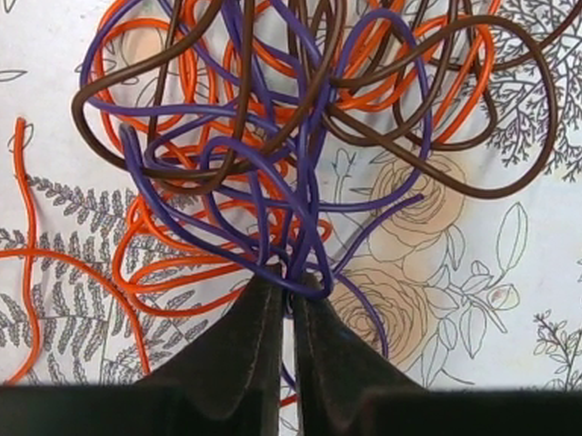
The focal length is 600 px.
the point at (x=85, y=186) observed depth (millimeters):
161
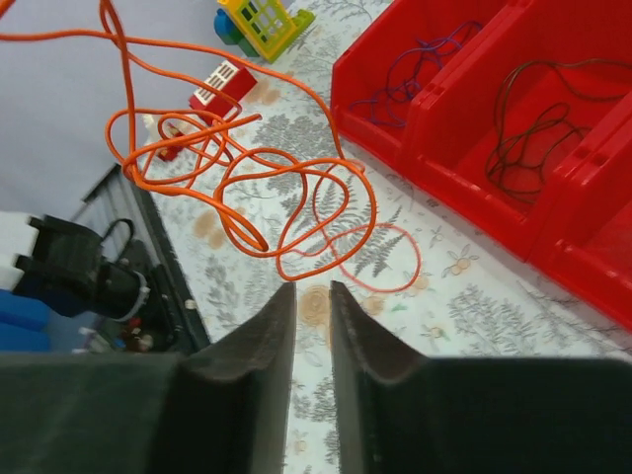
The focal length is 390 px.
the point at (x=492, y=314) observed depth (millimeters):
278
